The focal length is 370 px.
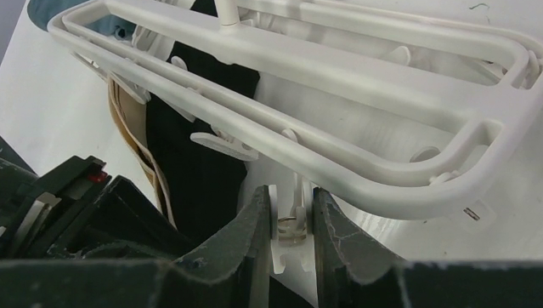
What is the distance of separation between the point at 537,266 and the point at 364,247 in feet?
0.17

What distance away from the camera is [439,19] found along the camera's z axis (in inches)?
8.74

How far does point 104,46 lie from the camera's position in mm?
272

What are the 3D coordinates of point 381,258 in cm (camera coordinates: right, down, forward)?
(2.3, 2.2, 7.6)

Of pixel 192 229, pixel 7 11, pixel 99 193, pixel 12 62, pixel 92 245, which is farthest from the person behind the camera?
pixel 7 11

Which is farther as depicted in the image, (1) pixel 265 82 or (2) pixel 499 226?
(1) pixel 265 82

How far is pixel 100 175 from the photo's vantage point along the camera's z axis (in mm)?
214

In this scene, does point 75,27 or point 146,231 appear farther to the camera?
point 75,27

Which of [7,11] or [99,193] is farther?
[7,11]

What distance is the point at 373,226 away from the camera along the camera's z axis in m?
0.23

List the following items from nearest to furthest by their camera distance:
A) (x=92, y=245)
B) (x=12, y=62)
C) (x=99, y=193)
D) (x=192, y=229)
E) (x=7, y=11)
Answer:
(x=92, y=245) < (x=99, y=193) < (x=192, y=229) < (x=12, y=62) < (x=7, y=11)

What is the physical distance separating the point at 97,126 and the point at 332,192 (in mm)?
352

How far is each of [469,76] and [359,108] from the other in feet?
0.23

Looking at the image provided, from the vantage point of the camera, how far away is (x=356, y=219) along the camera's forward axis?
241mm

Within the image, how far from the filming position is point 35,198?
0.491ft

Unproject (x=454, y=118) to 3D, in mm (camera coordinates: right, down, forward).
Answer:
(75, -15, 146)

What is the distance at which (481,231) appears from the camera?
0.656 feet

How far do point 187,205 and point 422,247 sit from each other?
175 mm

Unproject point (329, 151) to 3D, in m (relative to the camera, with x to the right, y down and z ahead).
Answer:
(0.024, -0.001, 0.148)

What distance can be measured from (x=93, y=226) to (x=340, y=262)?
0.15 metres

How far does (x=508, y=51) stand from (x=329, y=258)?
0.555 ft

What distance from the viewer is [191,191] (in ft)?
0.96

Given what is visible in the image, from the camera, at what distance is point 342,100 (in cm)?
26.0
